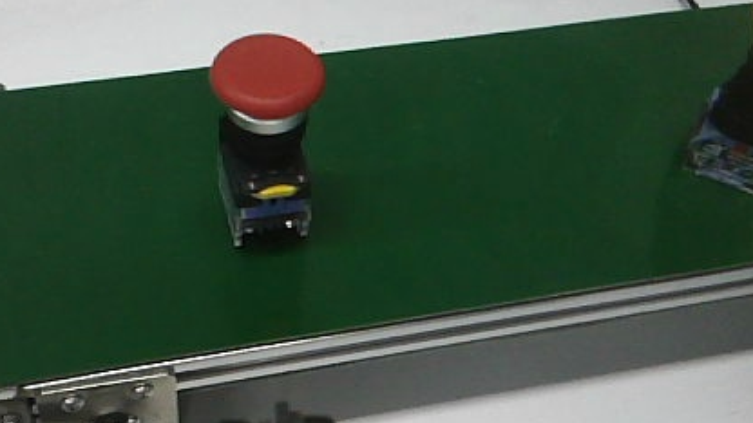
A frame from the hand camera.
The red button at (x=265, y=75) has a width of 38 mm.
